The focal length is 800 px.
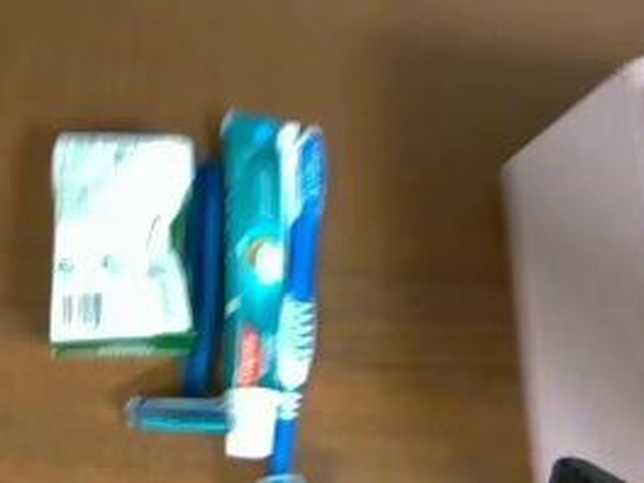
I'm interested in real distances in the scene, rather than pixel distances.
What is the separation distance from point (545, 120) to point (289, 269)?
164mm

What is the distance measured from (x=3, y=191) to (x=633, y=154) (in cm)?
24.4

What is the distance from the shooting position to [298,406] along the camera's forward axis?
1.064ft

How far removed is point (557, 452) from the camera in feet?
1.089

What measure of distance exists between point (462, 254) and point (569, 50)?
137 millimetres

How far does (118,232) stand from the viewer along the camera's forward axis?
0.294m

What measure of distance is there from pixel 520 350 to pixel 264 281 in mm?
120

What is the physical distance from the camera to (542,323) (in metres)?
0.350

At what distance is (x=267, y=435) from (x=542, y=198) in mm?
157

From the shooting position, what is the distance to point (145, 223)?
0.300 meters

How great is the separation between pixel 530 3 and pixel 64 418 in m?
0.318

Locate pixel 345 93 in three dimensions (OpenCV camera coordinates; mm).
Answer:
(9, -71, 386)

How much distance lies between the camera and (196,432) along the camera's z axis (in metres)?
0.310

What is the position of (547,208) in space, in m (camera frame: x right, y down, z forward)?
(0.093, -0.014, 0.359)

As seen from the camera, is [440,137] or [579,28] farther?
[579,28]

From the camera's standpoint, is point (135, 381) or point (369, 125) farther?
point (369, 125)

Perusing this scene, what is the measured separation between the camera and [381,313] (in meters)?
0.352

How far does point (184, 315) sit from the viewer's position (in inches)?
11.41

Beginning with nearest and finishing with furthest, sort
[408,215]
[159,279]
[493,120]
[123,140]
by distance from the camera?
1. [159,279]
2. [123,140]
3. [408,215]
4. [493,120]

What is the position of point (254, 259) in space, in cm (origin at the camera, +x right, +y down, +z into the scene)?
(-2.8, 0.7, 32.3)

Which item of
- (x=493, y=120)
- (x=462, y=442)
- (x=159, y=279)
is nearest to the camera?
(x=159, y=279)

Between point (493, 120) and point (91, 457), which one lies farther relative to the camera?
point (493, 120)

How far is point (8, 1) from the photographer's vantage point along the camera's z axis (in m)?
0.351
